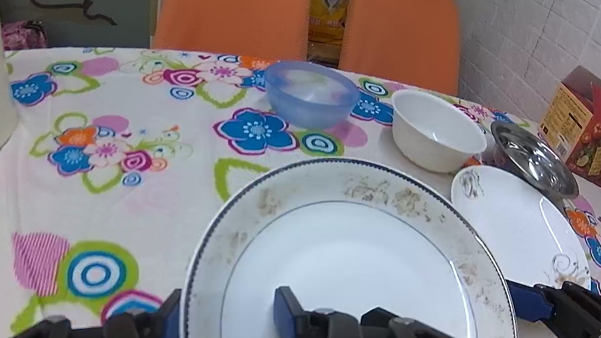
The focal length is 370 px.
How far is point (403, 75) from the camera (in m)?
0.86
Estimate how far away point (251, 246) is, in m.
0.16
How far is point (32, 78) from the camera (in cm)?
36.9
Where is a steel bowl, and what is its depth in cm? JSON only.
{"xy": [522, 153], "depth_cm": 36.2}
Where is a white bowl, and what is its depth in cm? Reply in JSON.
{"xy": [445, 149], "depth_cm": 29.5}
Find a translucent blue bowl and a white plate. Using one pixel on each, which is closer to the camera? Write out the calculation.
Translucent blue bowl: at (300, 102), depth: about 31.3 cm
White plate: at (357, 235), depth: about 18.2 cm
Compare the depths: 18.2 < 31.3
Answer: white plate
